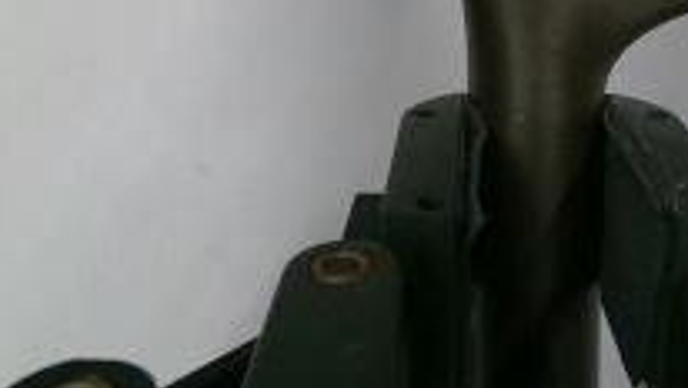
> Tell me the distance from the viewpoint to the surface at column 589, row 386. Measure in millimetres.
95 mm
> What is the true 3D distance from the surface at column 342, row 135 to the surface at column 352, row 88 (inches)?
0.4 in
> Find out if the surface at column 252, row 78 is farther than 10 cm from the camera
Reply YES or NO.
YES
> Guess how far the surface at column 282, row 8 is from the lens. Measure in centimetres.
17.9 cm
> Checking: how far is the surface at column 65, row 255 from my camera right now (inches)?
7.1 in
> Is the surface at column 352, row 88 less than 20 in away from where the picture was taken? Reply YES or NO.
YES
